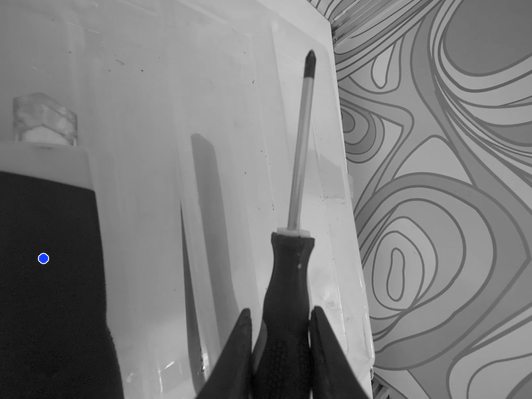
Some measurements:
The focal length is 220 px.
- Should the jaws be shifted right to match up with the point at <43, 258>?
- no
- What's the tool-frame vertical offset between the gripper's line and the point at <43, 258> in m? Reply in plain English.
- Move 0.029 metres up.
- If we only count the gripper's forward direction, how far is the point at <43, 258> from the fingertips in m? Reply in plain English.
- That'd be 0.007 metres.
